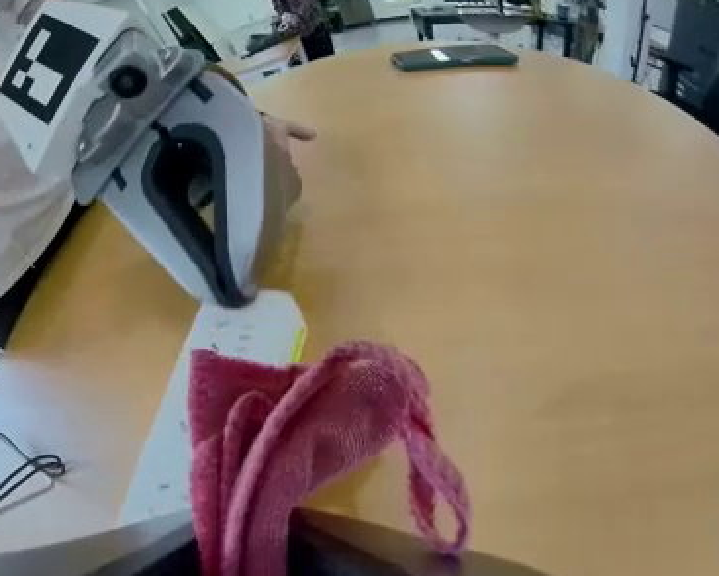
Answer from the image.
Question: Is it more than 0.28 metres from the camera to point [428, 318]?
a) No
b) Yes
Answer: a) No

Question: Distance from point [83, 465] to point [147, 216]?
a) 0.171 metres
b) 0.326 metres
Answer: a) 0.171 metres

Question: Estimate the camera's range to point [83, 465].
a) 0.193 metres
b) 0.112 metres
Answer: b) 0.112 metres

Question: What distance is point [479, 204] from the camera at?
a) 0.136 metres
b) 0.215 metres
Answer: b) 0.215 metres

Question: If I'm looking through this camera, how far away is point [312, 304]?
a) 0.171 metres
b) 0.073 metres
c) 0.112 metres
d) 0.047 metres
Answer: a) 0.171 metres

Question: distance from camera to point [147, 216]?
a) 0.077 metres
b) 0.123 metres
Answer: b) 0.123 metres

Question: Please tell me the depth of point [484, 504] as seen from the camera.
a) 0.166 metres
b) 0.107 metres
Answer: b) 0.107 metres

